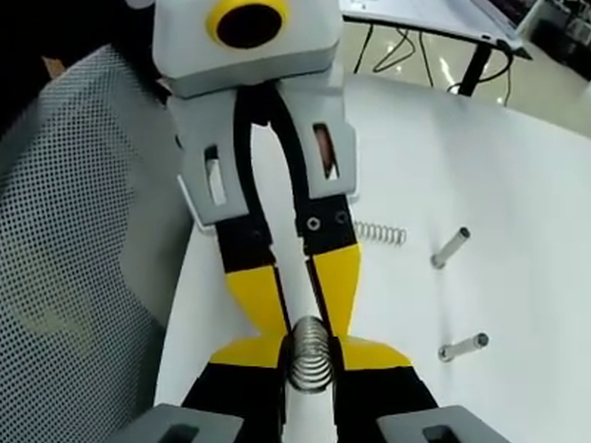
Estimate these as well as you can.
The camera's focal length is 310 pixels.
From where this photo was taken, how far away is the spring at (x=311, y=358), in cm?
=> 10.9
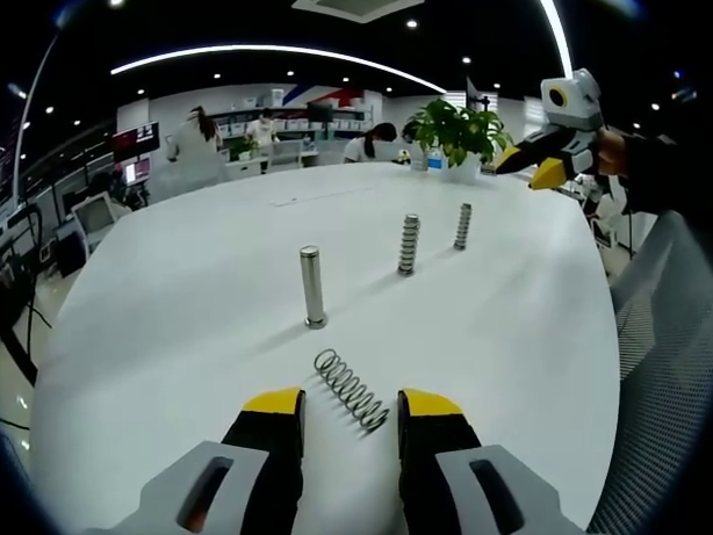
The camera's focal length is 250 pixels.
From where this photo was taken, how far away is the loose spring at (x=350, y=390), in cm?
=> 12.6
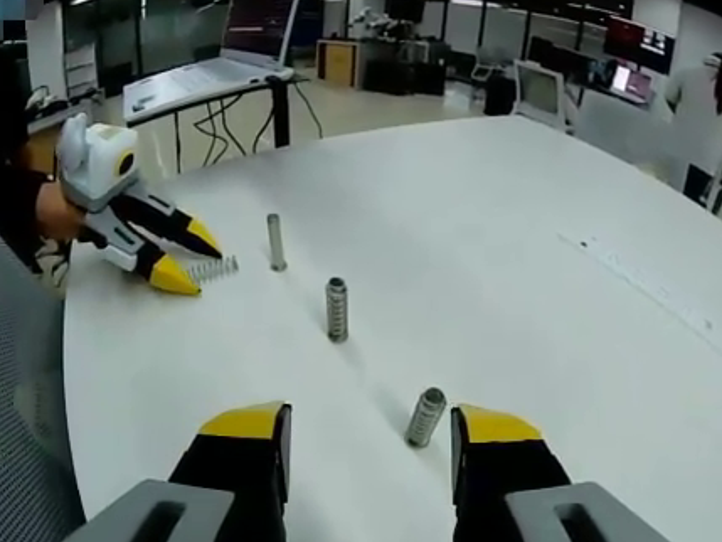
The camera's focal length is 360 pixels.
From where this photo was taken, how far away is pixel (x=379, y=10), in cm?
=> 502.3
